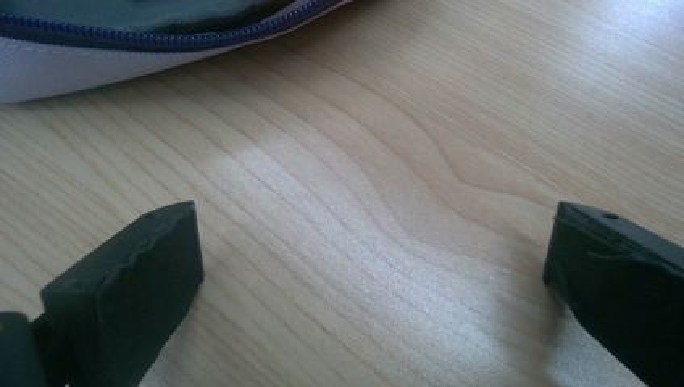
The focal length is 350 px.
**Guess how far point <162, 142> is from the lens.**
It's about 11.6 centimeters away.

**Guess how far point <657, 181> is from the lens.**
It's about 10.9 centimeters away.

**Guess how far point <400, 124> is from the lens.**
It's about 11.9 centimeters away.

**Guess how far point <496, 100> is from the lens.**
It's about 12.4 centimeters away.

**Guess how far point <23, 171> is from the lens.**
It's about 11.1 centimeters away.

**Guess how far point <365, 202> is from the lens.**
It's about 10.6 centimeters away.

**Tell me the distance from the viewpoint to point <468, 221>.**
Depth: 10.3 centimeters.

